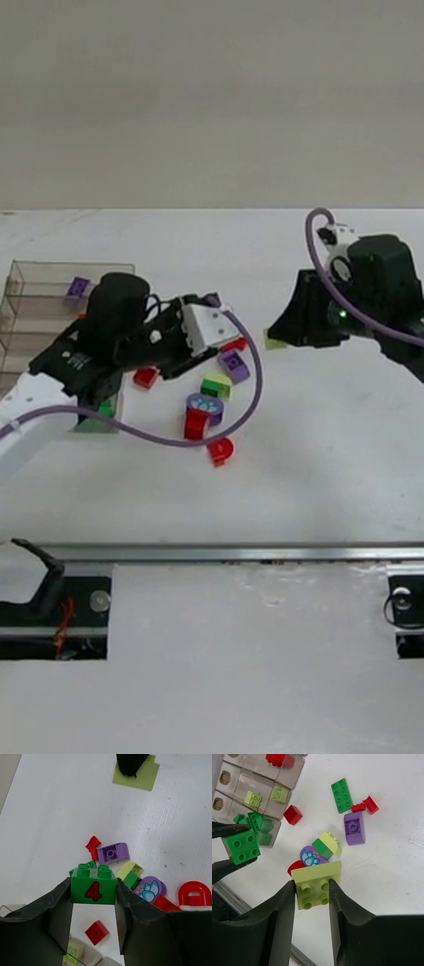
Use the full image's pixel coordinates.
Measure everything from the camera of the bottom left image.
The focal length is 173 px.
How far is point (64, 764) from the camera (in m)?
0.442
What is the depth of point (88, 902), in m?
0.121
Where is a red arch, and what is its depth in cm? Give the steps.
Pixel: (195, 893)
Endpoints: (195, 881), (195, 906)
Apparent size = 906 - 881 = 25 px
Actual size ≈ 3.9 cm
Depth = focal length × actual size / apparent size = 173 × 3.9 / 25 = 27.0 cm
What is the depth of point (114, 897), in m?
0.121
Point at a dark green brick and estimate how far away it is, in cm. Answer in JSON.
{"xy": [93, 889], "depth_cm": 11.9}
